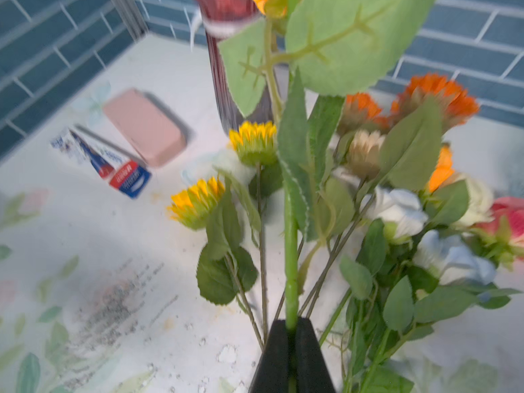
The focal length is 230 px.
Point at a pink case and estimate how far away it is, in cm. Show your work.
Position in the image: (149, 130)
Endpoints: (128, 140), (162, 111)
Size in pixels = √((162 − 128)² + (140 − 111)²) = 45 px
Physical size ≈ 6.8 cm
Distance from the camera = focal length × physical size / size in pixels = 230 × 6.8 / 45 = 34.8 cm
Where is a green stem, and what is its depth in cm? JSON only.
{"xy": [344, 301], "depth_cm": 27.0}
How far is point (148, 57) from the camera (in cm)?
50.1
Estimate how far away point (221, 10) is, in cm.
21.4
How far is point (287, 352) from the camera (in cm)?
7.6
